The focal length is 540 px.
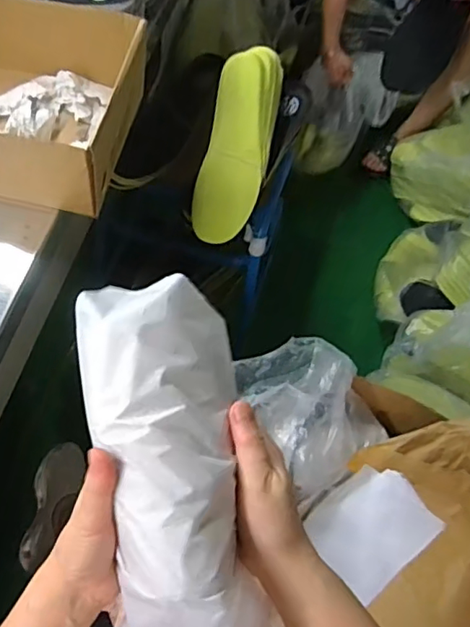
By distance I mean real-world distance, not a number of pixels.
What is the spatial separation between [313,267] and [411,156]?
1.190 feet

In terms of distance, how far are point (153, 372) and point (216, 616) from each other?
0.488ft

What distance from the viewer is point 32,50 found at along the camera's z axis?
72.6cm

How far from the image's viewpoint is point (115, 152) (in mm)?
647

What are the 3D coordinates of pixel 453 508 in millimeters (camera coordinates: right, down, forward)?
(290, 275, 771)

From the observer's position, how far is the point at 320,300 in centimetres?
157.7

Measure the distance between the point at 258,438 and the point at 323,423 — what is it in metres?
0.50

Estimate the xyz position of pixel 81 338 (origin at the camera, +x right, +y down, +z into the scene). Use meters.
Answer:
(-0.108, 0.019, 0.360)

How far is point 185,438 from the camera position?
33.1 cm

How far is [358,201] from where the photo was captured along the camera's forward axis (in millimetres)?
1619

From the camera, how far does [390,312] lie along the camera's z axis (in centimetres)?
139.5

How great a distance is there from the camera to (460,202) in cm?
149.0

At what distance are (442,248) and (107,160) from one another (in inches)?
38.28

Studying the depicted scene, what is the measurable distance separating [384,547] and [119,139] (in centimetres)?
65.7

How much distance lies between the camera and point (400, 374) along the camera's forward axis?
1251mm

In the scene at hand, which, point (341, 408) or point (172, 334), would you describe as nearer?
point (172, 334)

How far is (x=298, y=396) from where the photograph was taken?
0.85 m

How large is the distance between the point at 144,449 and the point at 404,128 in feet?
5.15

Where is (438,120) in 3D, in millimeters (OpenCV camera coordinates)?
(530, -501, 1727)
